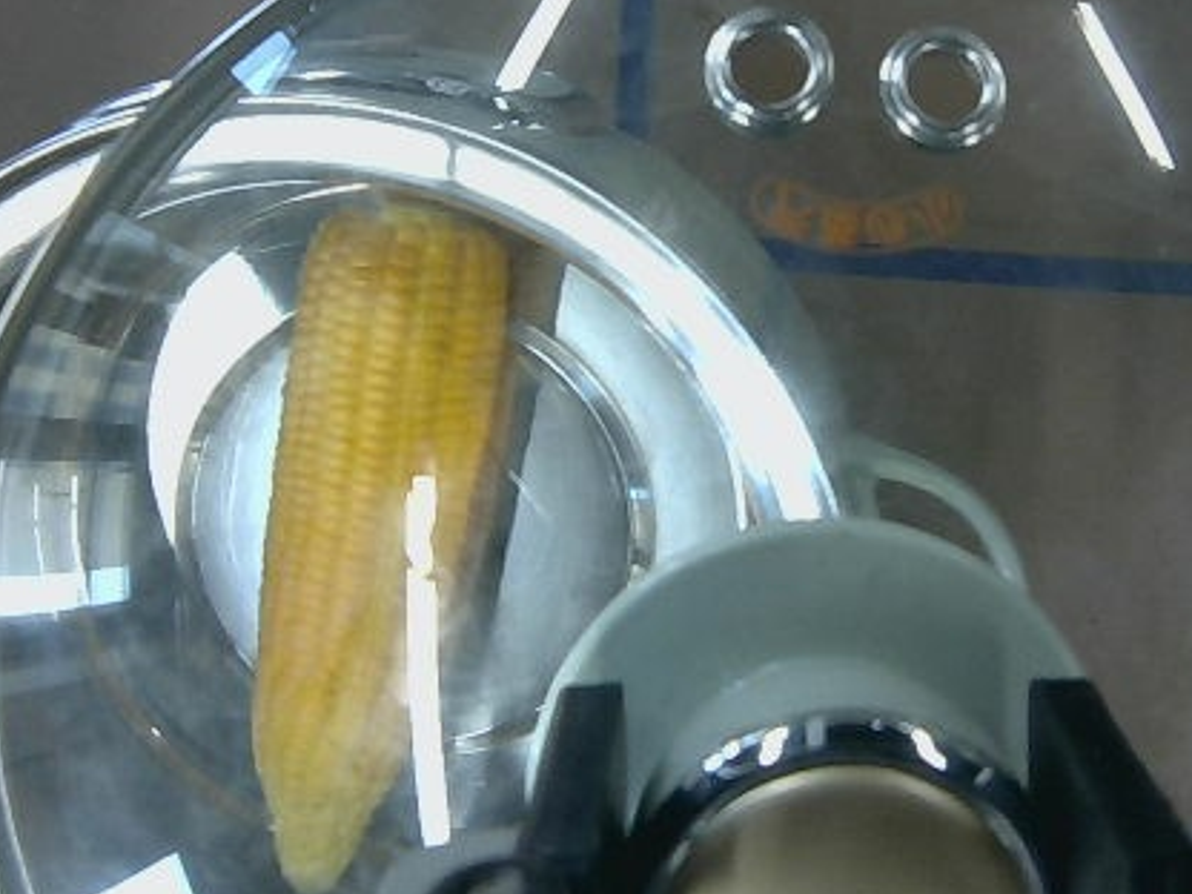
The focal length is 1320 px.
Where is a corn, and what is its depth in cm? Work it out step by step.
Location: (396, 365)
Endpoints: (268, 536), (463, 563)
Size in pixels = sqrt((463 - 268)^2 + (563 - 536)^2) = 197 px
Actual size ≈ 3.7 cm
Depth = focal length * actual size / size in pixels = 1320 * 3.7 / 197 = 24.8 cm
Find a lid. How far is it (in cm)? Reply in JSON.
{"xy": [1015, 313], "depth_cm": 39.8}
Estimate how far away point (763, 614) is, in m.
0.150
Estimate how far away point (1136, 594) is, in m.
0.405
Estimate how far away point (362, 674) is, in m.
0.248
